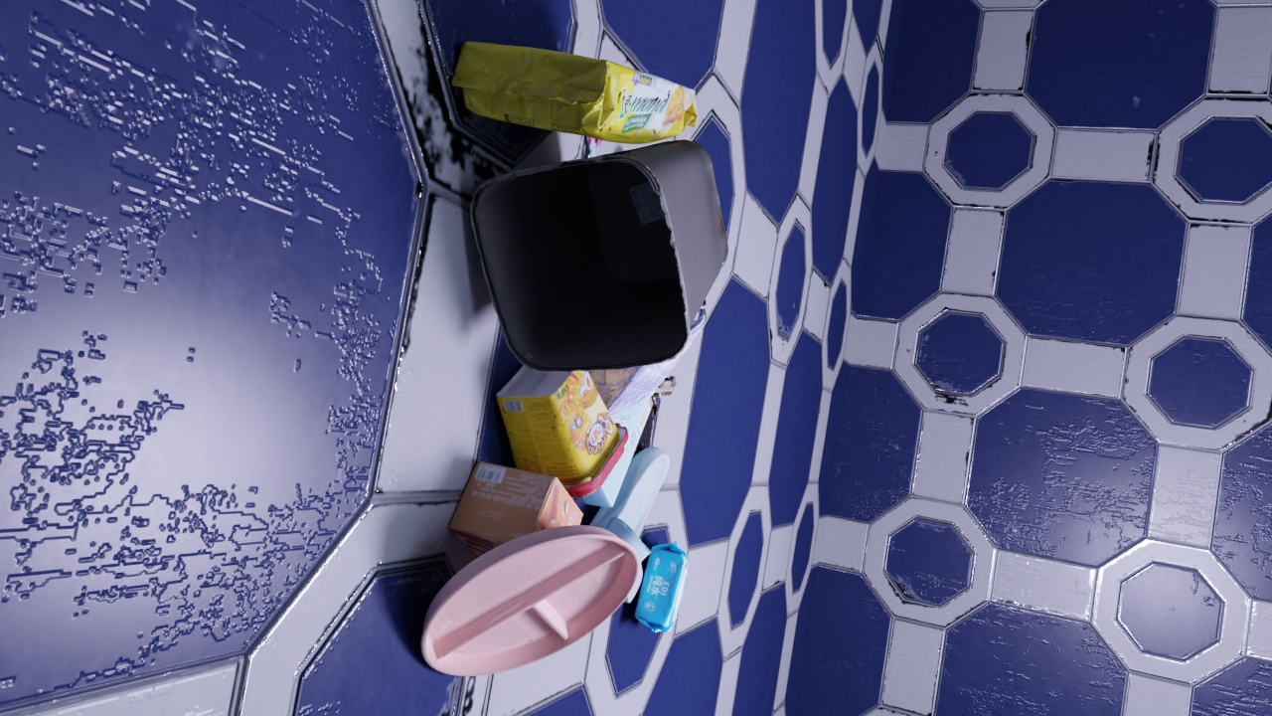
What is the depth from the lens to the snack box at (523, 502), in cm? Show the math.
Edges: (452, 516), (583, 516)
Physical span across the view ≈ 13.5 cm
Span in the image = 583 - 452 = 131 px
Focal length ≈ 910 px
Depth = focal length · physical span / span in the image = 910 · 13.5 / 131 = 93.8 cm
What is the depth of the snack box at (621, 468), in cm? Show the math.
Edges: (652, 398), (593, 506)
Physical span across the view ≈ 16.0 cm
Span in the image = √((652 - 593)² + (506 - 398)²) = 123 px
Depth = focal length · physical span / span in the image = 910 · 16.0 / 123 = 118.4 cm
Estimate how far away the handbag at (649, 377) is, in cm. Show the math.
Edges: (593, 381), (708, 315)
Physical span across the view ≈ 15.6 cm
Span in the image = √((708 - 593)² + (381 - 315)²) = 133 px
Depth = focal length · physical span / span in the image = 910 · 15.6 / 133 = 106.7 cm
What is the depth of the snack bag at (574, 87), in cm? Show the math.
Edges: (453, 74), (696, 118)
Physical span across the view ≈ 23.9 cm
Span in the image = √((696 - 453)² + (118 - 74)²) = 247 px
Depth = focal length · physical span / span in the image = 910 · 23.9 / 247 = 88.1 cm
